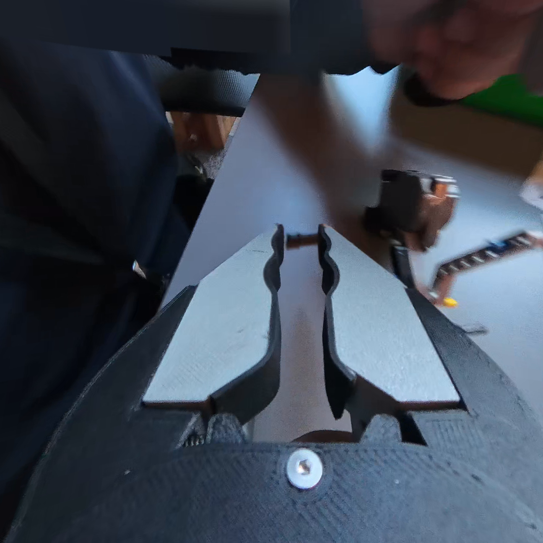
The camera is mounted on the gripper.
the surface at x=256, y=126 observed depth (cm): 25
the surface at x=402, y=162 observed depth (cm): 23
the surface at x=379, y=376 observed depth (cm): 7
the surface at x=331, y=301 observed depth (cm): 9
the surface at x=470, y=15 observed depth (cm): 12
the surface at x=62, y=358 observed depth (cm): 19
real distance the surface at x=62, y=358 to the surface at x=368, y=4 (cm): 27
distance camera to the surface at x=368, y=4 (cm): 16
